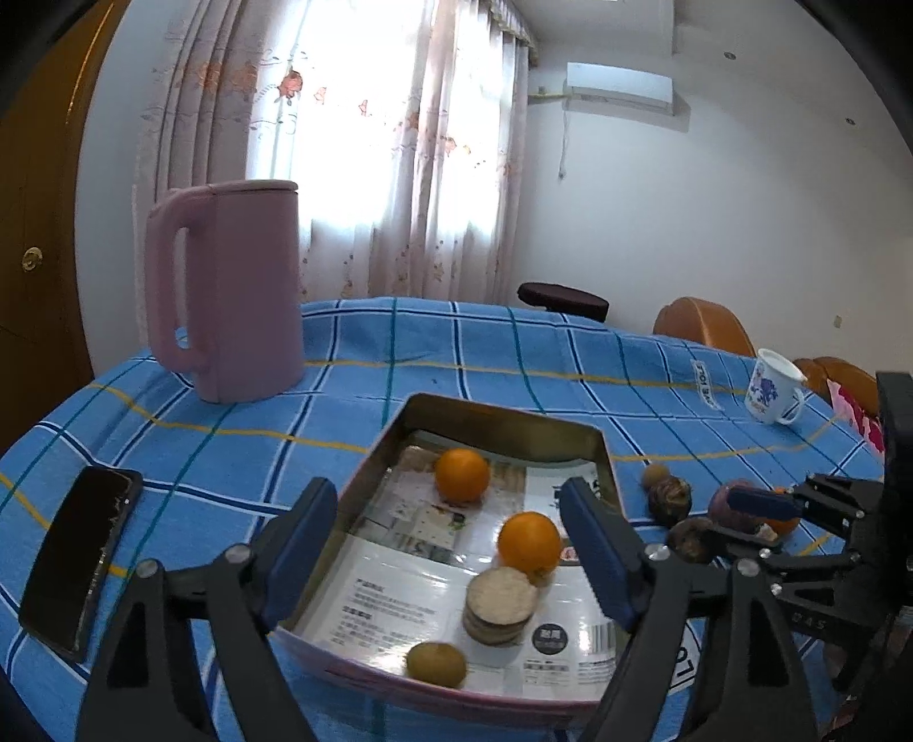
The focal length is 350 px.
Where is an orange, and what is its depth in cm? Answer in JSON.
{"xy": [461, 472], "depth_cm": 21.4}
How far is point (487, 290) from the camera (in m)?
2.268
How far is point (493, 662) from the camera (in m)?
0.126
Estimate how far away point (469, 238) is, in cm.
200.0
